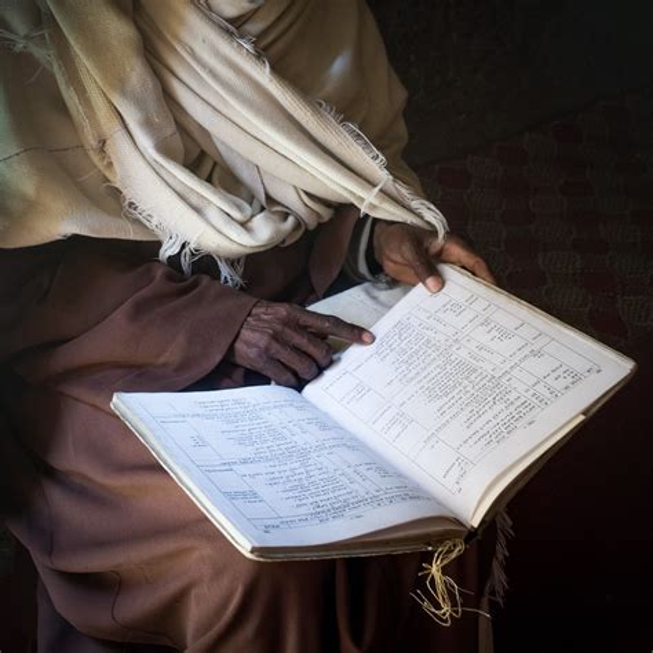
Can the hand, opened 6cm, get around the yellow thread? Write 1 for yes and 0 for no.
Answer: 1
i need the depth for the open book at 385,427
Answer: around 106.4cm
